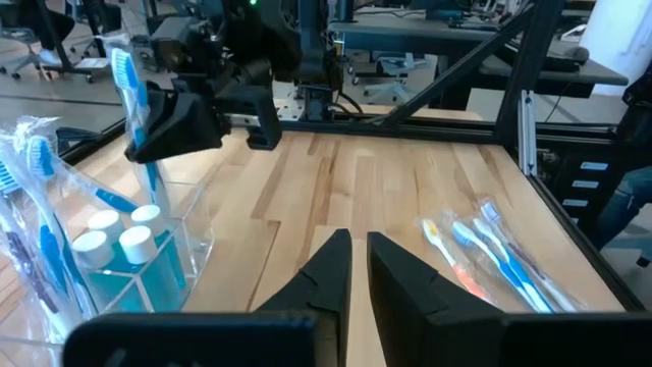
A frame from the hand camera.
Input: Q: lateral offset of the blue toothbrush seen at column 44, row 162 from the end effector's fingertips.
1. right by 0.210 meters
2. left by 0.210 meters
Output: 2
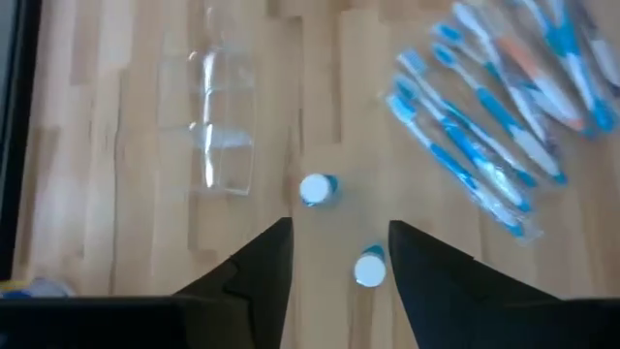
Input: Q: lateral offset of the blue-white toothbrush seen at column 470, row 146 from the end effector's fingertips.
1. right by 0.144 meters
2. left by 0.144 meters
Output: 1
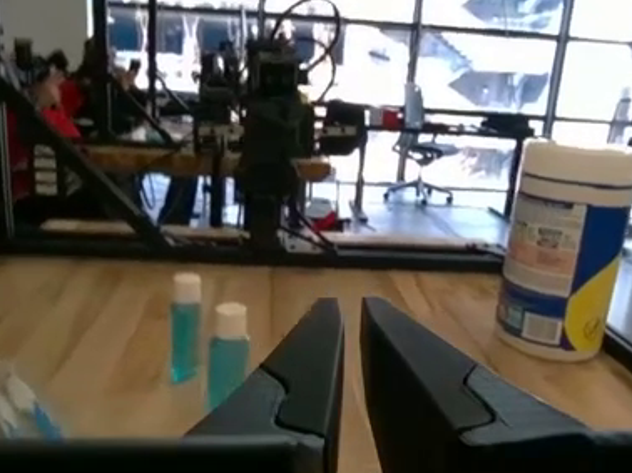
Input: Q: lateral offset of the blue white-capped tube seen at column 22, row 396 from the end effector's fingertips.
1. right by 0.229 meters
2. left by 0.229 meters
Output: 2
